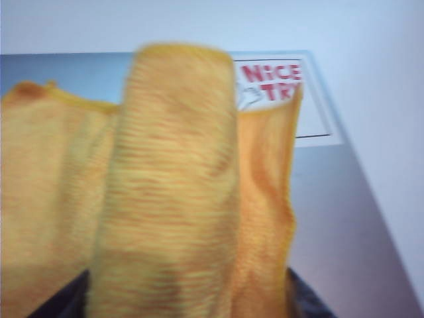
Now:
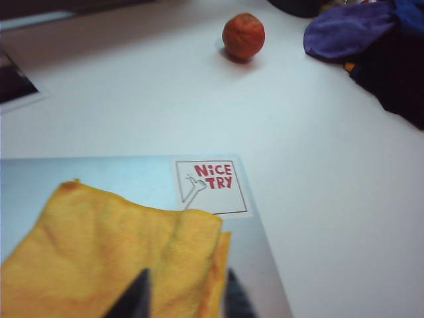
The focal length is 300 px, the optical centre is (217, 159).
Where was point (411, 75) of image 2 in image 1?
out of view
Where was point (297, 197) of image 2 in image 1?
[404, 116]
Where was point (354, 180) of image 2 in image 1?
out of view
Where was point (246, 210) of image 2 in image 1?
[328, 133]
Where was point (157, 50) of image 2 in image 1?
out of view
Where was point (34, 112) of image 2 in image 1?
out of view
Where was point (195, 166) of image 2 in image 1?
[243, 67]
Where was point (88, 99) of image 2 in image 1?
out of view
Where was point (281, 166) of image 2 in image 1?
[373, 72]
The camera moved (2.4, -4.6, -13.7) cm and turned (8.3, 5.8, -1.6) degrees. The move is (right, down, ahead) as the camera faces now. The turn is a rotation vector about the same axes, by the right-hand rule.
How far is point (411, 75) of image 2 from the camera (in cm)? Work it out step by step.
Match in image 1: out of view, so can't triangulate
Depth by eye ≈ 59.9 cm
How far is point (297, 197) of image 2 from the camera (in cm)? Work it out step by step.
Match in image 1: (404, 116)
Lens distortion: small
With the camera's turn undone = (404, 116) rotated by (-8.3, -5.8, 1.6) degrees = (363, 165)
Shift in x = 363 − 297 = 66 px
Pixels from centre = 363 − 217 = 146 px
Depth = (focal length × move right − pixels from centre × move ahead) ÷ shift = (300 × 2.4 − 146 × (-13.7)) ÷ 66 = (720 − (-2000.2)) ÷ 66 = 2720.2 ÷ 66 = 41.2 cm
